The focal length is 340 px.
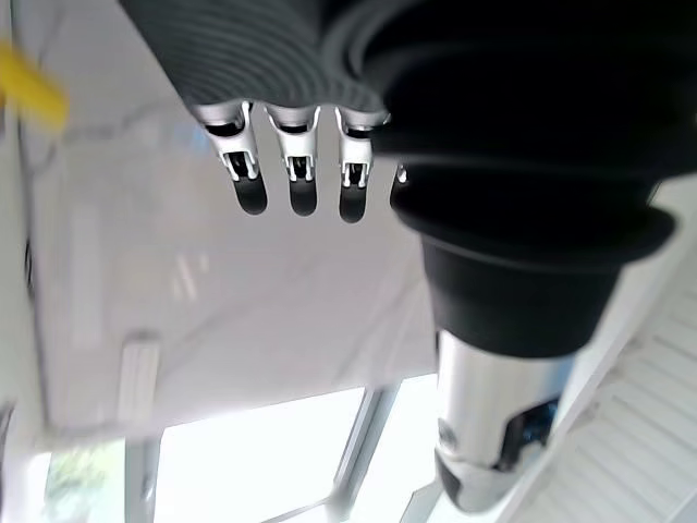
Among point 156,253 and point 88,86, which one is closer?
point 88,86

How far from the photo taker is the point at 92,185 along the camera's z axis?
584mm

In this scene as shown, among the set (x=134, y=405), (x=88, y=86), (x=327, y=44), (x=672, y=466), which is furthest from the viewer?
(x=672, y=466)

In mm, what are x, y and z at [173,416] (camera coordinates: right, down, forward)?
(-454, 340, 860)

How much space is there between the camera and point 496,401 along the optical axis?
0.065 meters

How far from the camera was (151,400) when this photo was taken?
0.811 metres

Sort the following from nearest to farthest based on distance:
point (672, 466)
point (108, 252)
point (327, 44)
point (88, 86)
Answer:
point (327, 44)
point (88, 86)
point (108, 252)
point (672, 466)

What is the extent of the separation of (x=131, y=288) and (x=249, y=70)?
750 millimetres

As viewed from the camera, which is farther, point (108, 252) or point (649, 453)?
point (649, 453)

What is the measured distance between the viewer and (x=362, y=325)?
1056 mm

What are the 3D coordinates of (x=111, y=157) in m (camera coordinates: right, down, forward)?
(-0.414, -0.215, 0.581)

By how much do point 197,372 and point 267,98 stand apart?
34.89 inches

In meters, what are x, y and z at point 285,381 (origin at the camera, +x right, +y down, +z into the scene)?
(-0.199, 0.295, 1.000)

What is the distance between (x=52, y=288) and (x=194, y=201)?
0.295 m

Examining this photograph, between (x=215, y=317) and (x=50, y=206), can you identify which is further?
(x=215, y=317)

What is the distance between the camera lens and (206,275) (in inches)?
29.53

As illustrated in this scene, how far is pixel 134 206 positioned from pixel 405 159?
713 millimetres

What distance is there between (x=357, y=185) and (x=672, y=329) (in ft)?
6.136

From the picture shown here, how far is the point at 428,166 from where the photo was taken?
0.058m

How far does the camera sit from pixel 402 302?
1.103 meters

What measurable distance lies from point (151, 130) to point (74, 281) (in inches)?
12.43

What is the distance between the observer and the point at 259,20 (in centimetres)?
5.8

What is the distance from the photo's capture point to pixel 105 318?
685mm
